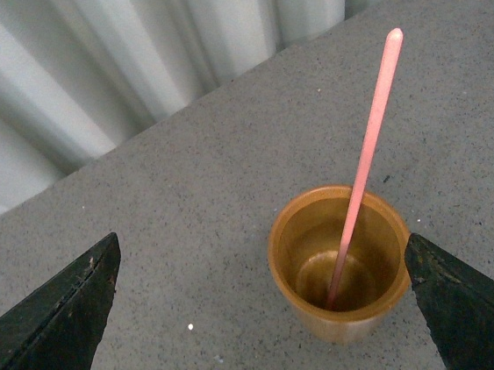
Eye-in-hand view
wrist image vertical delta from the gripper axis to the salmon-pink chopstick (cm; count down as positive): -3.5
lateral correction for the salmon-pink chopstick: right
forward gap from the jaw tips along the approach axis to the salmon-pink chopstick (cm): 9.8
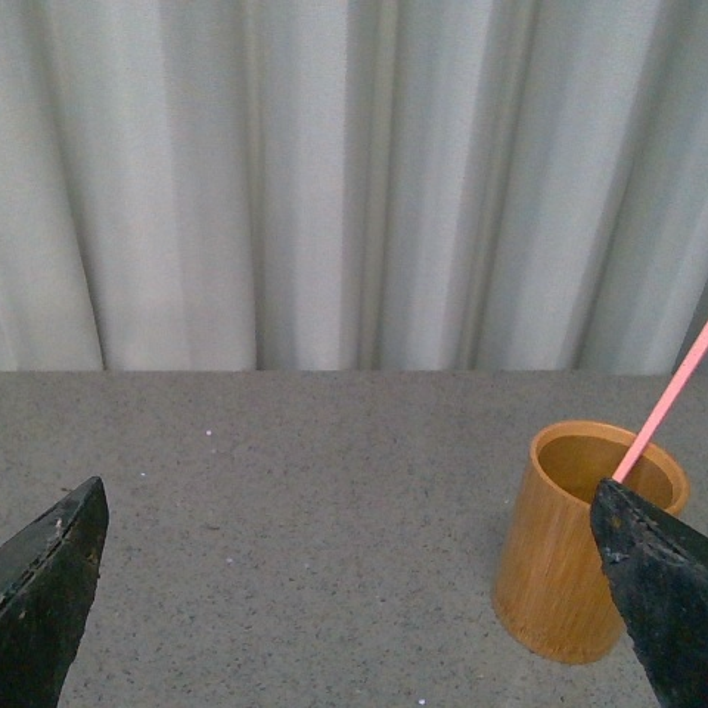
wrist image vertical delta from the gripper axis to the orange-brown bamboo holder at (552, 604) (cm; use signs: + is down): 22.5
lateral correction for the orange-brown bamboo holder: right
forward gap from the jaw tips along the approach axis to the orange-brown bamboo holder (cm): 15.0
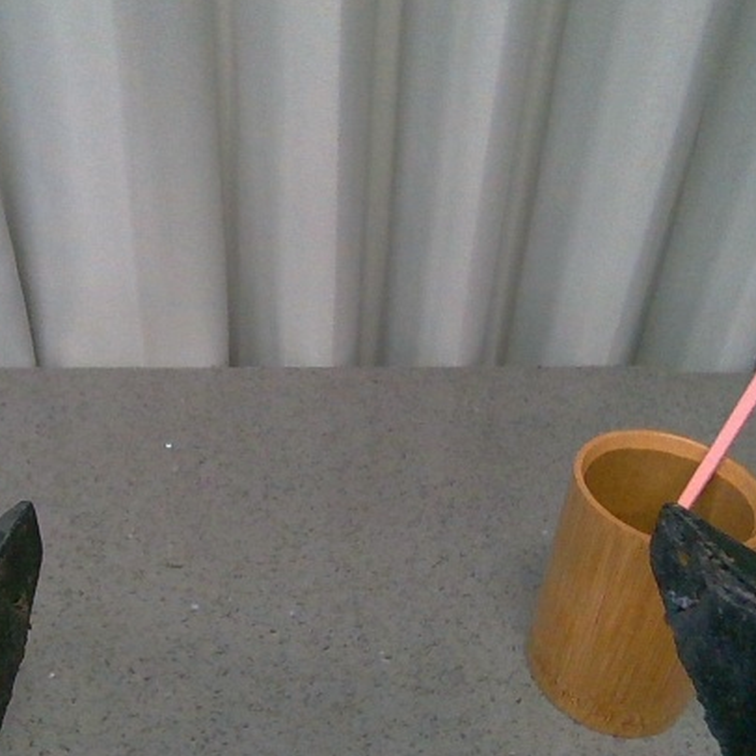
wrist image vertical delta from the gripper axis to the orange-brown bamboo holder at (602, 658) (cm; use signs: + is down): 22.3
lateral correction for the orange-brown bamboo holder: right
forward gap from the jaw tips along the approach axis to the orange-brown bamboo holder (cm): 15.0
